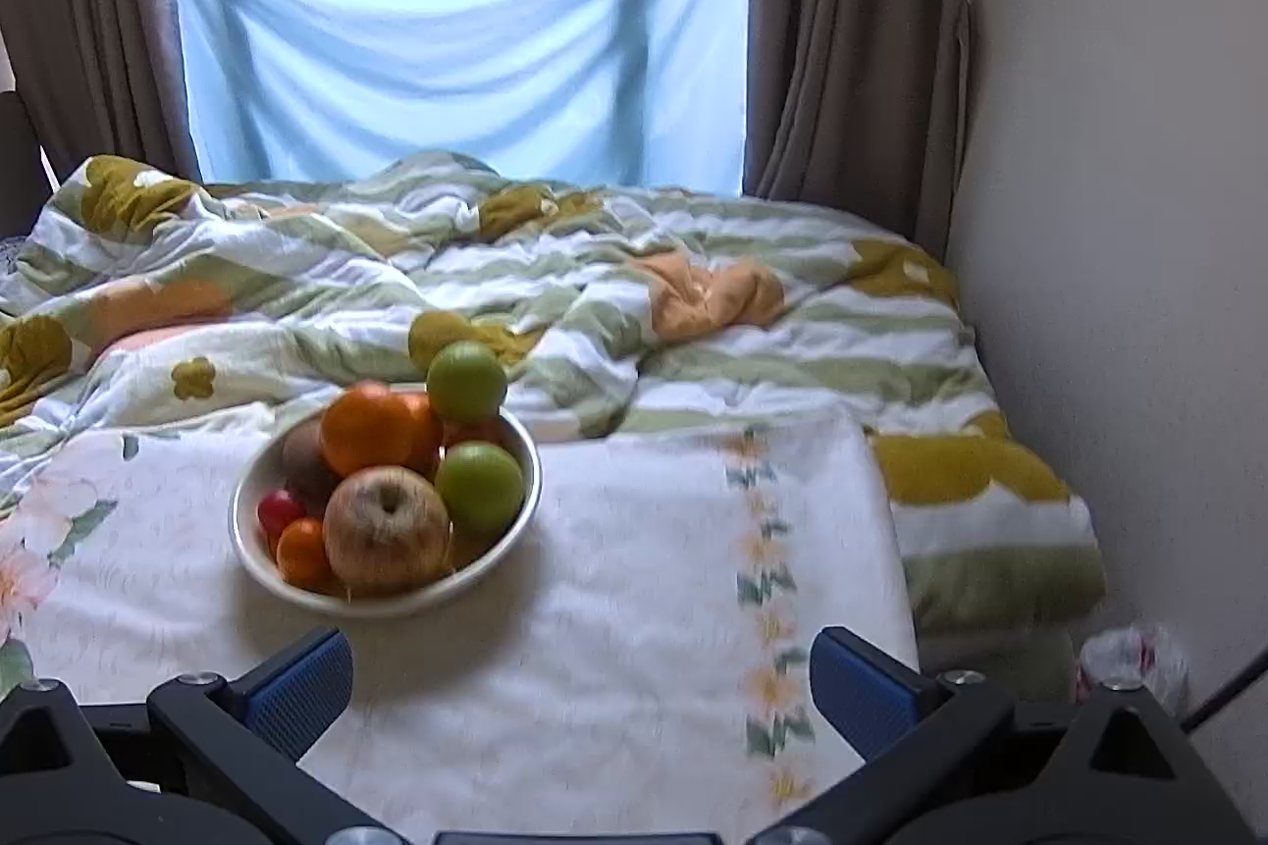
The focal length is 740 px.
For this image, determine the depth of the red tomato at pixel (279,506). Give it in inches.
Close to 16.7 in.
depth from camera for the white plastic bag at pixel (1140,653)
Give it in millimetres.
The camera is 613 mm from the white plastic bag at pixel (1140,653).
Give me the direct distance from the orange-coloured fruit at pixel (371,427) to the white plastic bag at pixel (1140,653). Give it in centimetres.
I get 80.7 cm.
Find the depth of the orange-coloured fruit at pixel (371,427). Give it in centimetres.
Estimated at 40.9 cm.
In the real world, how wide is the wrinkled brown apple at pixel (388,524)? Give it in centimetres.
Close to 6.7 cm.
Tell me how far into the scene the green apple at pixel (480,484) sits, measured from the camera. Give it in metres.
It's 0.413 m away.
